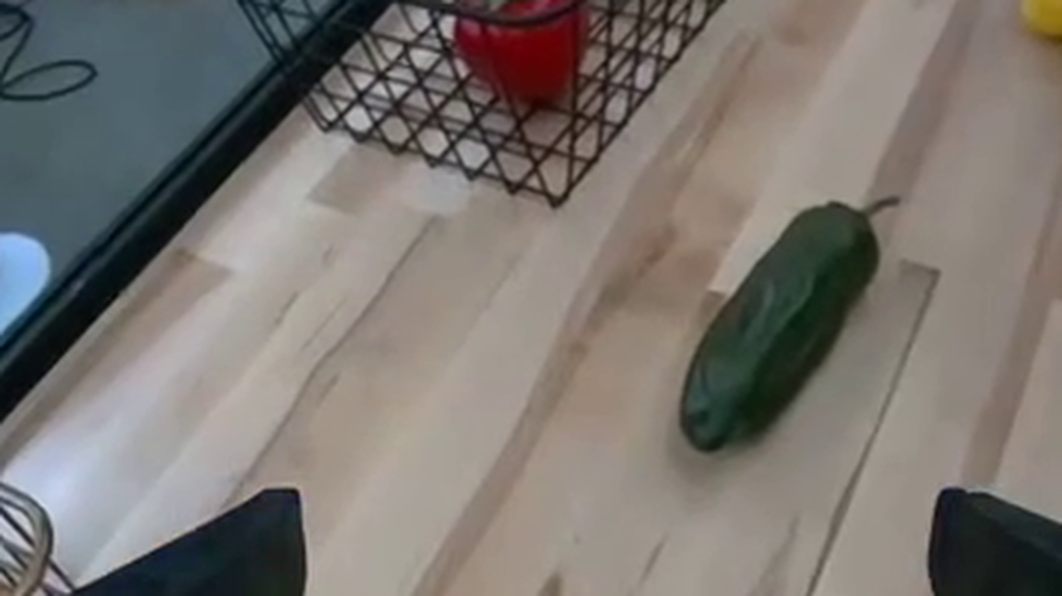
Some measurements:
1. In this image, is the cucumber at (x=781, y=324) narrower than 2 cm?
no
